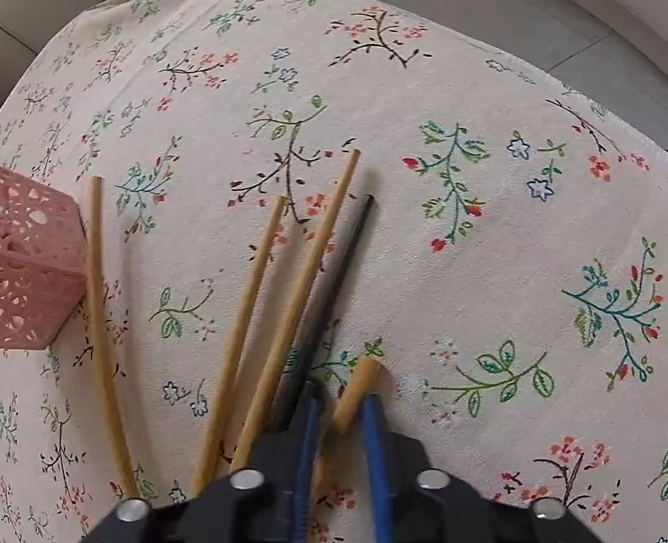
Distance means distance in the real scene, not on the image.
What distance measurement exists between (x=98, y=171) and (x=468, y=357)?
218mm

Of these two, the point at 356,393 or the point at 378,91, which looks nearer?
the point at 356,393

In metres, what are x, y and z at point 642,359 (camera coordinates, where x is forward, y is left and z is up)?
(0.098, -0.110, -0.027)

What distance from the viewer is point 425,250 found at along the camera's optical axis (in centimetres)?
12.8

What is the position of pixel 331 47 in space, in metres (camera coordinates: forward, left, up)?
(0.163, 0.002, 0.111)

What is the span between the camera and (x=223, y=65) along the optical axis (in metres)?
0.180

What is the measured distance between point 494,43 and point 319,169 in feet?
1.547

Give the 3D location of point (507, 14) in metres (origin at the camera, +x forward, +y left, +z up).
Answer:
(0.442, -0.263, 0.412)

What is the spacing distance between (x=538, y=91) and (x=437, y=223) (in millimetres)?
82

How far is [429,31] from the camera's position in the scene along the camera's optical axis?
152 millimetres

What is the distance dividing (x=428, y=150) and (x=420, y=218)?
29 millimetres

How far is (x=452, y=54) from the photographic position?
14.5 cm

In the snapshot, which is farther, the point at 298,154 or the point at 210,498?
the point at 298,154

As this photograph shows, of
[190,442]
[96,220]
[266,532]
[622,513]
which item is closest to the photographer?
[266,532]

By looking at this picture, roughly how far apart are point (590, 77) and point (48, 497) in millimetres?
717

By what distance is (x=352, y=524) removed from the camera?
11.2 centimetres

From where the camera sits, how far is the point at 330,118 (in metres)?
0.151

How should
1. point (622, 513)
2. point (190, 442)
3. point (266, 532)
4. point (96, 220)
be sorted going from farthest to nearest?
point (96, 220)
point (190, 442)
point (622, 513)
point (266, 532)

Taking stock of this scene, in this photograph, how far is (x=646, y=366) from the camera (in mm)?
97

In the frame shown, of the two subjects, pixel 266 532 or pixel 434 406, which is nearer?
pixel 266 532

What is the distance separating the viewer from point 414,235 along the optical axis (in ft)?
0.429

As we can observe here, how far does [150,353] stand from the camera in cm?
14.8

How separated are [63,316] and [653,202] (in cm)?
28.4
